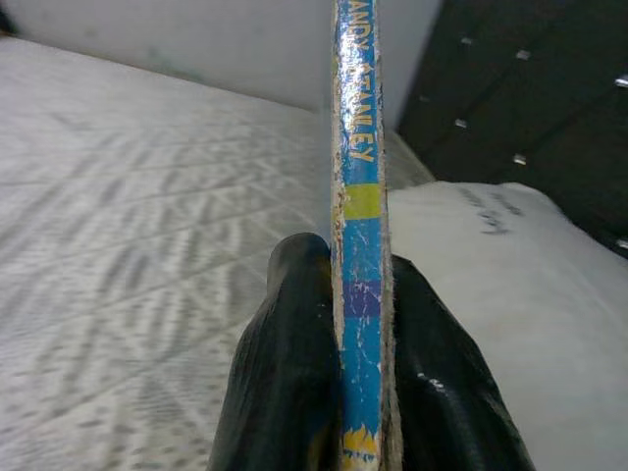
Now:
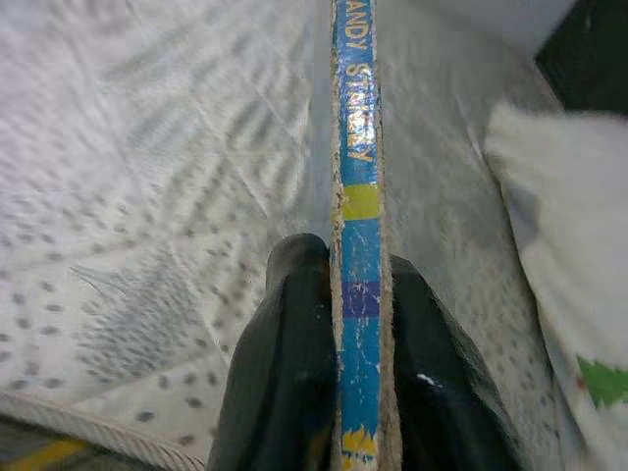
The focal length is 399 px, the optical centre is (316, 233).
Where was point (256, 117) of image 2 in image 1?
[129, 263]
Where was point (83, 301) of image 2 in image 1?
out of view
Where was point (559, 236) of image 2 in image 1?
hidden
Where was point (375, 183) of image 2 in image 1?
moved
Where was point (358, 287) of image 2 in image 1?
moved
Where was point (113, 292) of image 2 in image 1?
out of view
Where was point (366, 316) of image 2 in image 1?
moved
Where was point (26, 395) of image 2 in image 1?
out of view
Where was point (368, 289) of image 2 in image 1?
moved
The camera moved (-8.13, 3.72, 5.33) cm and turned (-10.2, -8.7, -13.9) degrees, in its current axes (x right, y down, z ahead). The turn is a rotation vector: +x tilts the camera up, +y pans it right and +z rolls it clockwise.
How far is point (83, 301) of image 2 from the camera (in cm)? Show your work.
Same point in image 1: out of view, so can't triangulate
Depth by eye ≈ 26.9 cm
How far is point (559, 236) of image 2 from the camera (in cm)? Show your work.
Same point in image 1: hidden, so can't triangulate
Depth by eye ≈ 41.1 cm
